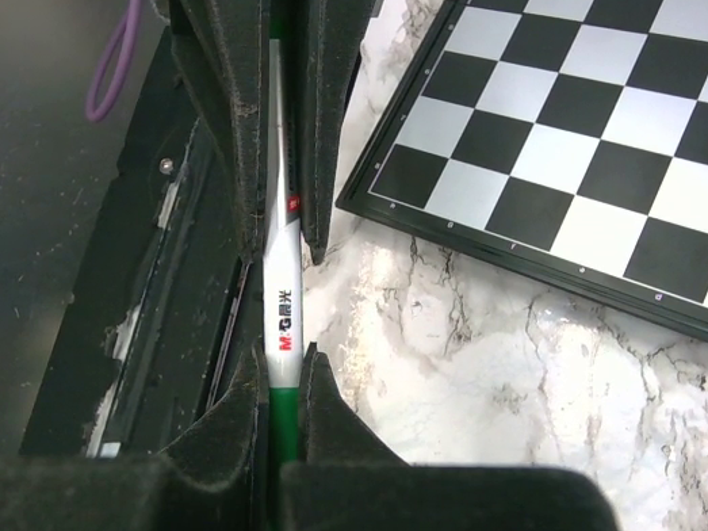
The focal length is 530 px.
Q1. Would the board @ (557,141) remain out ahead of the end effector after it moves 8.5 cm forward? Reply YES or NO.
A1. YES

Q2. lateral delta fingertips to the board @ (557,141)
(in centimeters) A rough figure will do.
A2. 14 cm to the right

